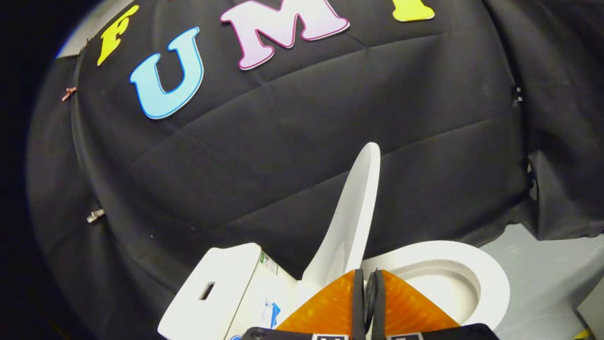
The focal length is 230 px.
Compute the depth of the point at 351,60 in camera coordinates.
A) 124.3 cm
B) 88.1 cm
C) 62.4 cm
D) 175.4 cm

C) 62.4 cm

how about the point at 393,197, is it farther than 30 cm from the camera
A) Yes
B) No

A) Yes

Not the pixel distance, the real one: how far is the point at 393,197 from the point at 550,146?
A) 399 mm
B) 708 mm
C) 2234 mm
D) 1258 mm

B) 708 mm

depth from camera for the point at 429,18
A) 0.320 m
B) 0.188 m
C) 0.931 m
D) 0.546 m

D) 0.546 m

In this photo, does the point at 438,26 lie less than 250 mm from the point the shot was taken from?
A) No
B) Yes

A) No

